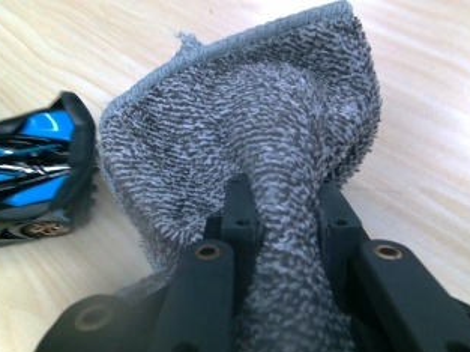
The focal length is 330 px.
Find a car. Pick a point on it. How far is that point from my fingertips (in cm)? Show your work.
Where the fingertips would meet: pixel (274, 199), depth ~ 11.2 cm
Car: pixel (14, 167), depth ~ 15.8 cm
Forward = object depth - fingertip depth = 15.8 - 11.2 = 4.6 cm
Right of the fingertips ~ -12.3 cm
Down from the fingertips ~ -1.3 cm
Straight-line distance = sqrt(forward**2 + right**2 + down**2) = sqrt(4.6**2 + (-12.3)**2 + (-1.3)**2) = 13.2 cm
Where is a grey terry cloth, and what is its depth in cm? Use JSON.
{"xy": [257, 107], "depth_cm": 9.8}
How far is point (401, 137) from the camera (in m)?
0.187
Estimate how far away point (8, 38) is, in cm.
24.4
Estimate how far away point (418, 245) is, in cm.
15.9
